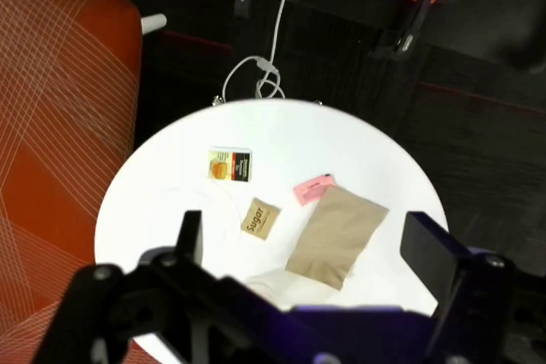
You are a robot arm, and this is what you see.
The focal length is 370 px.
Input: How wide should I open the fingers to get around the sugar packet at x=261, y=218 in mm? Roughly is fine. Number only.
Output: 47
